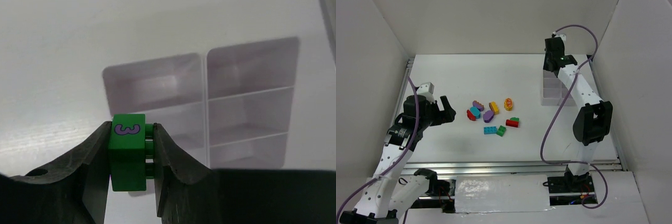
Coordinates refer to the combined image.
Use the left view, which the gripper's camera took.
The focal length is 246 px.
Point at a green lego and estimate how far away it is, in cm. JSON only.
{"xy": [127, 165], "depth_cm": 12.3}
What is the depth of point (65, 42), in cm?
35.5
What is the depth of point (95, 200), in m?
0.09
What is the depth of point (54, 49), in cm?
35.4
